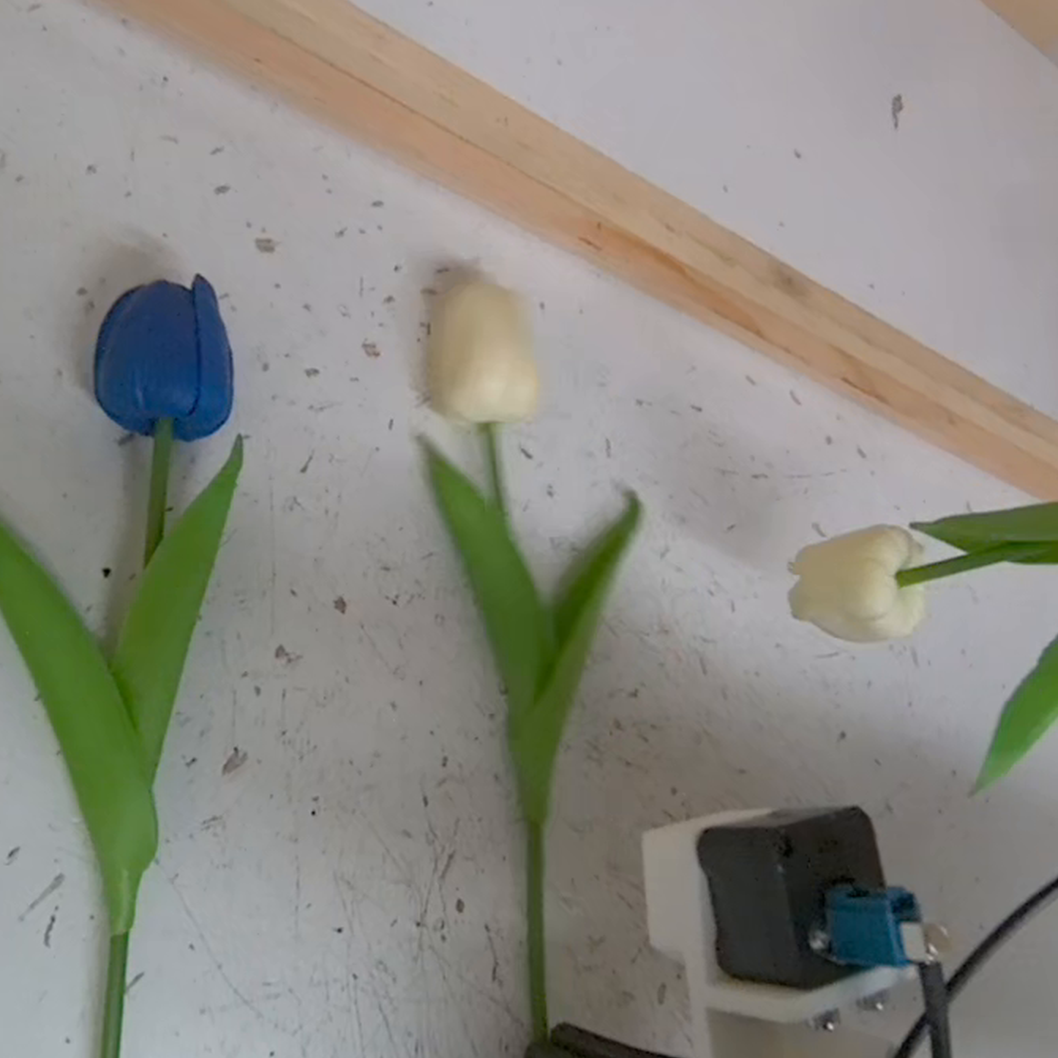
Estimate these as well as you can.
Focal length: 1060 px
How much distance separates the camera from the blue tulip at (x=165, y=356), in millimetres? Estimated at 282 millimetres.
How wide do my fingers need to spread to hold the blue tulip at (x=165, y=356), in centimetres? My estimate is 4 centimetres.
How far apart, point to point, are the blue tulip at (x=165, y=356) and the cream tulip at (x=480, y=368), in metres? About 0.12 metres.
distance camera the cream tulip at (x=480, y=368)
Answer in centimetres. Somewhere near 36 centimetres.
